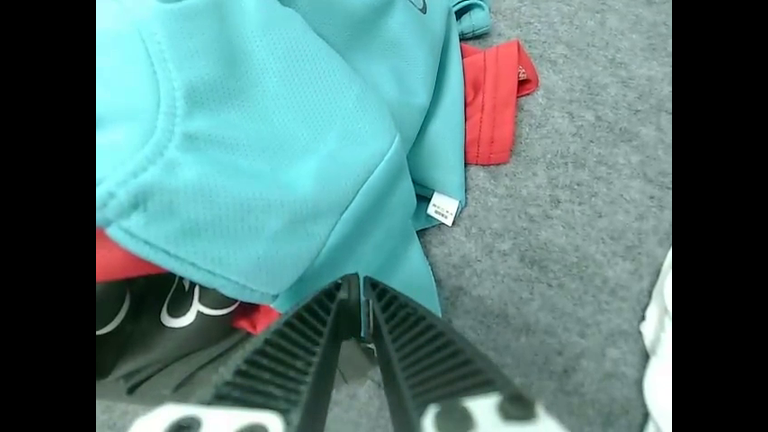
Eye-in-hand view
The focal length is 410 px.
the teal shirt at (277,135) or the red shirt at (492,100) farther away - the red shirt
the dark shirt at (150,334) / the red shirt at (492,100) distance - 18.3 centimeters
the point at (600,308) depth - 19.4 centimeters
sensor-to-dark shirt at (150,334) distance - 14.3 centimeters
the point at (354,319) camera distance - 12.1 centimeters
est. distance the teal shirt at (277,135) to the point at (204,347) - 8.7 centimeters
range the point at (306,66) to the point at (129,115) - 5.5 centimeters
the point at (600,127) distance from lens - 23.5 centimeters
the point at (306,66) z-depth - 13.2 centimeters
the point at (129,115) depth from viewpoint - 10.0 centimeters
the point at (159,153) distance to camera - 9.9 centimeters
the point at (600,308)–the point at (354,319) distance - 13.5 centimeters
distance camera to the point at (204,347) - 15.2 centimeters
